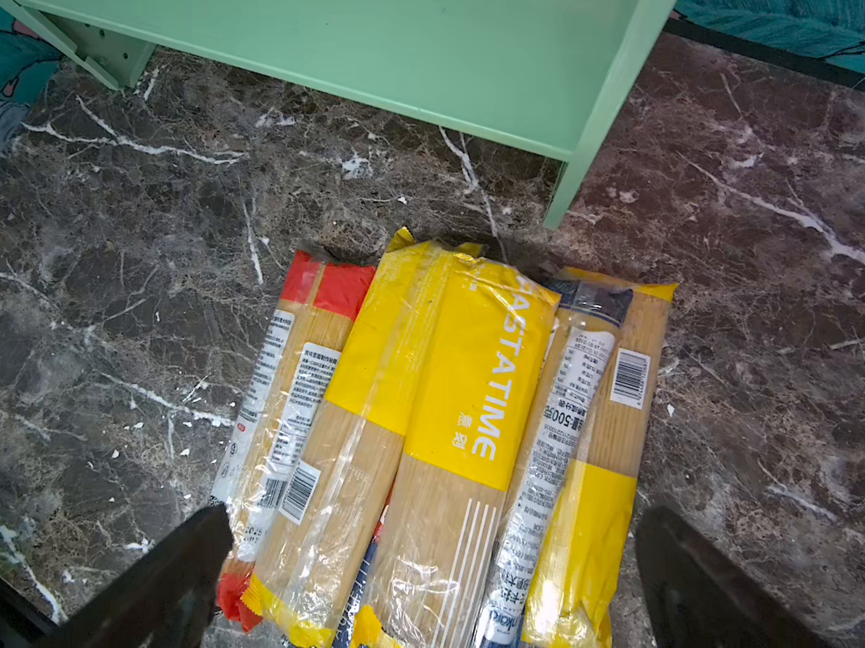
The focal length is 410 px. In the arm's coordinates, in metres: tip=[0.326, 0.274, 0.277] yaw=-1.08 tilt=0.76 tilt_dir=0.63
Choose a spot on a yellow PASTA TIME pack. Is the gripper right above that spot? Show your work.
Yellow PASTA TIME pack: at (464, 372)
Where the gripper would land: (464, 457)
Offset right in the image ≈ 0.001 m
Offset up in the image ≈ 0.054 m
Image right, in the arm's axes = (cos(yaw), sin(yaw)) = (cos(-1.08), sin(-1.08)) = (0.471, -0.882)
Image up, in the arm's axes = (-sin(yaw), cos(yaw)) = (0.882, 0.471)
Move = offset right × image right + offset up × image up = 0.001 × (0.471, -0.882) + 0.054 × (0.882, 0.471) = (0.048, 0.025) m
Goal = tip + move = (0.326, 0.274) + (0.048, 0.025) = (0.374, 0.299) m
Length of the move = √(0.048² + 0.025²) = 0.054 m
Lined up (within 0.02 m)? 0.054 ≥ 0.02, so no
